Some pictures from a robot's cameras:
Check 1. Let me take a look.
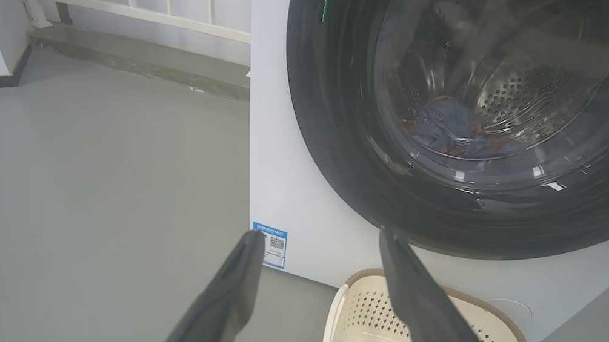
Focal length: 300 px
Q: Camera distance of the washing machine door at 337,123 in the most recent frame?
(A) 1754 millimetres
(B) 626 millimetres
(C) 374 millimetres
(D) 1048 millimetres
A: C
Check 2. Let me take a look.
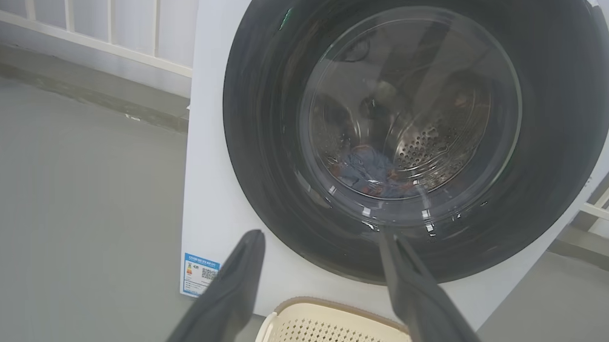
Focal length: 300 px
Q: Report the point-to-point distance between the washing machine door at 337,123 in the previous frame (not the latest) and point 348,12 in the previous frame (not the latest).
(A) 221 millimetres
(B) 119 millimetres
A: B
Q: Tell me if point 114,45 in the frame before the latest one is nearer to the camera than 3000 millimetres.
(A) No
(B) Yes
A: B
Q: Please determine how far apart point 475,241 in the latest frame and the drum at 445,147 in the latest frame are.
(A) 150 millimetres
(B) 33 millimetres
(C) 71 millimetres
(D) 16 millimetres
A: A
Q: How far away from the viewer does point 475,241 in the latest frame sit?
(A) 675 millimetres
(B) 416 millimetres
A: B
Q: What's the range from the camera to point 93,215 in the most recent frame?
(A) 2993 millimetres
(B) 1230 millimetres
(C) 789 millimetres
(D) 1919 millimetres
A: C
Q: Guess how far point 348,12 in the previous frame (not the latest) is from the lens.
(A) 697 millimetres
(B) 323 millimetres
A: B
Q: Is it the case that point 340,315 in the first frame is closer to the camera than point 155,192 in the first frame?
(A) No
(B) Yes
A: B
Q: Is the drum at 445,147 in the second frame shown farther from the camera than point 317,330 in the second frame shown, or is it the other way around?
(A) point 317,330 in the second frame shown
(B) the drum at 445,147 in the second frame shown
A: A
